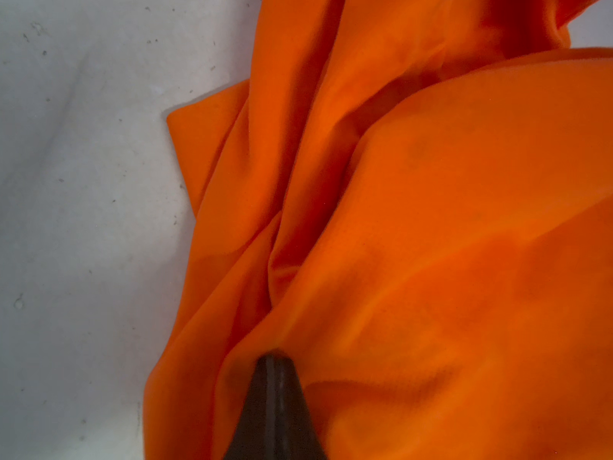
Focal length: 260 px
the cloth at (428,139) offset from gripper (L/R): right 1.8 inches
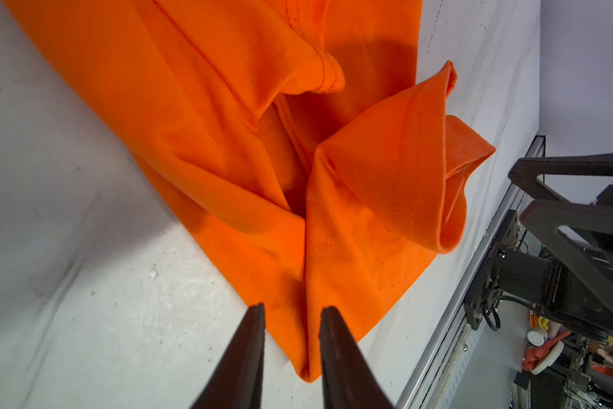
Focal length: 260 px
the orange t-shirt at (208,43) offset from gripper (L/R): left 1.4 inches
